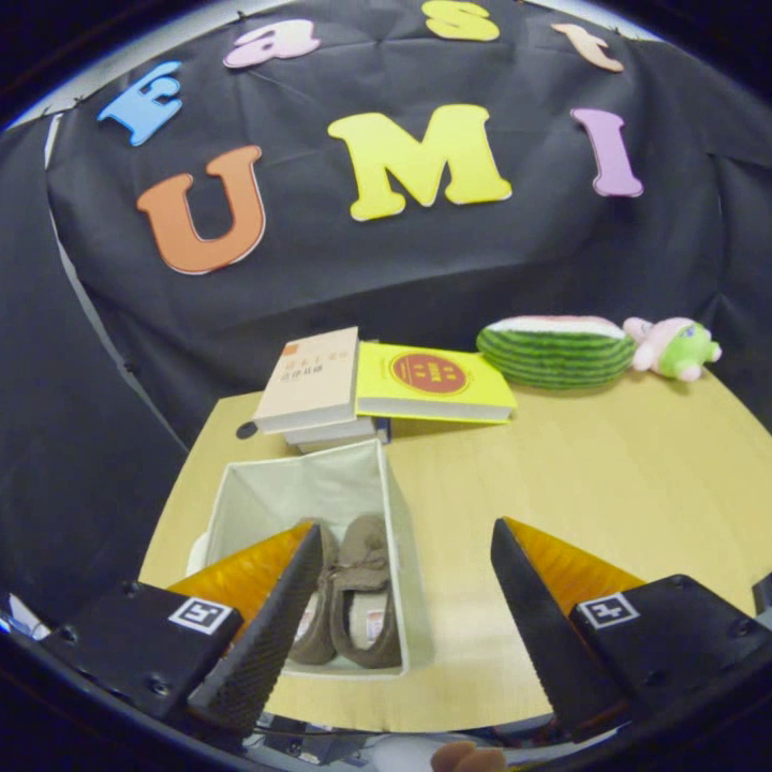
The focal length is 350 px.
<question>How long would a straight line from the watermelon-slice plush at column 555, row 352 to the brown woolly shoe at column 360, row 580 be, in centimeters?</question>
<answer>49.4 centimeters</answer>
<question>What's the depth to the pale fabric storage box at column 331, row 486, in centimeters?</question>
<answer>39.4 centimeters</answer>
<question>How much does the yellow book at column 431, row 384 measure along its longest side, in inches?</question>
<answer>10.5 inches</answer>
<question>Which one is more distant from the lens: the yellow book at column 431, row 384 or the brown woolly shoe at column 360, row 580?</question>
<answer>the yellow book</answer>
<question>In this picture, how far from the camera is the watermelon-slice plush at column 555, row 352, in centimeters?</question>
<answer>55.3 centimeters</answer>
